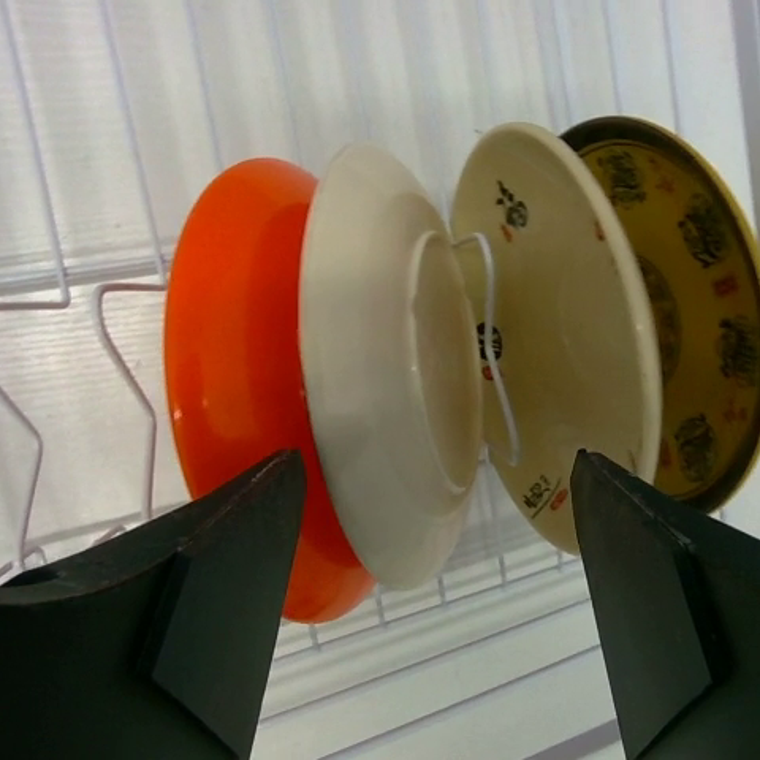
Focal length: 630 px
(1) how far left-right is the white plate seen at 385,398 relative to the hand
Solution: Left by 13 mm.
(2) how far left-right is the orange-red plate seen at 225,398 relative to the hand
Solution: Left by 49 mm.
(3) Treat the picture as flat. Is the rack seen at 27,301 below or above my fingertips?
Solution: Above.
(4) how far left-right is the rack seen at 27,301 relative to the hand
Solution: Left by 156 mm.
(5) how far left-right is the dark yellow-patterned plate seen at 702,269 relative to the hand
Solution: Right by 85 mm.
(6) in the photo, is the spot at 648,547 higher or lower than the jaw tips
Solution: Lower.
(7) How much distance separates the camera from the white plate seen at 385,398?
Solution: About 160 mm.
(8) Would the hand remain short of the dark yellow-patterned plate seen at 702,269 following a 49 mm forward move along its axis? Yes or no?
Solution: Yes.
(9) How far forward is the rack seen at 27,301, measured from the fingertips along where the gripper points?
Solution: About 94 mm.
